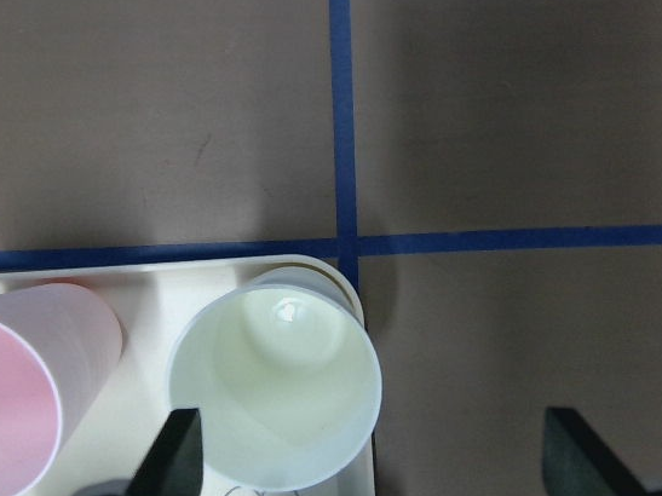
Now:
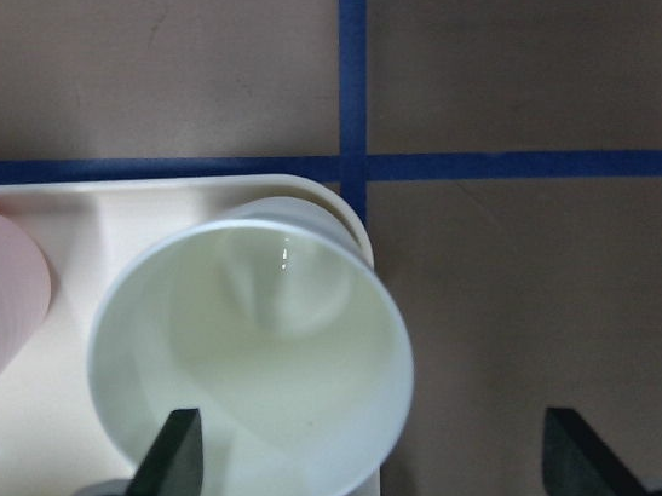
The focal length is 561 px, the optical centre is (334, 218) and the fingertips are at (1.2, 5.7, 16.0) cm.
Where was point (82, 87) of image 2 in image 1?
[148, 194]
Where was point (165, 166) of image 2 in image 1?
[207, 249]
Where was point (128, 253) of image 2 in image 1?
[180, 314]
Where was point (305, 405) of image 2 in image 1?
[309, 419]
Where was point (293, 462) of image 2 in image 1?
[304, 454]
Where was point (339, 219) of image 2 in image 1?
[336, 284]
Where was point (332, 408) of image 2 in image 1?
[328, 420]
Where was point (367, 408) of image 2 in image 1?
[351, 419]
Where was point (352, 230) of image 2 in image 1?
[346, 292]
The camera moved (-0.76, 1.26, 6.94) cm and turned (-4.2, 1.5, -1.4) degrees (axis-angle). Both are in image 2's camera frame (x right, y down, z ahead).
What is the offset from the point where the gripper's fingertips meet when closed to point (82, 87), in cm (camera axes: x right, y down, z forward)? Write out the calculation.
Same point in image 1: (148, 194)
Lens distortion: small
Corrected for the turn = (148, 194) rotated by (4.2, -1.5, 1.4) degrees = (131, 147)
Shift in y = 147 - 87 = 60 px
Pixels from centre = 147 - 218 = -71 px
Depth = (focal length · move down - pixels from centre · move ahead) / shift = (561 · 1.26 - (-71) · 6.94) / 60 = (706.86 - (-492.74)) / 60 = 1199.6 / 60 = 20.0 cm
Right of the camera = (x - centre x) · depth / focal length = (82 - 334) · 20.0 / 561 = -9.0 cm
Down from the camera = (y - centre y) · depth / focal length = (87 - 218) · 20.0 / 561 = -4.7 cm
Offset = (right, down, depth) - fingertips = (-9.0, -4.7, 20.0) - (1.2, 5.7, 16.0) = (-10.2, -10.4, 4.0) cm
Would the fingertips close on that exact spot? no
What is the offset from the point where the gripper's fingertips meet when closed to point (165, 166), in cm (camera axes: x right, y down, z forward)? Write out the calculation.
Same point in image 1: (207, 249)
Lens distortion: small
Corrected for the turn = (207, 249) rotated by (4.2, -1.5, 1.4) degrees = (191, 205)
Shift in y = 205 - 166 = 39 px
Pixels from centre = 205 - 218 = -13 px
Depth = (focal length · move down - pixels from centre · move ahead) / shift = (561 · 1.26 - (-13) · 6.94) / 39 = (706.86 - (-90.22)) / 39 = 797.08 / 39 = 20.4 cm
Right of the camera = (x - centre x) · depth / focal length = (165 - 334) · 20.4 / 561 = -6.1 cm
Down from the camera = (y - centre y) · depth / focal length = (166 - 218) · 20.4 / 561 = -1.9 cm
Offset = (right, down, depth) - fingertips = (-6.1, -1.9, 20.4) - (1.2, 5.7, 16.0) = (-7.3, -7.6, 4.4) cm
Would the fingertips close on that exact spot? no
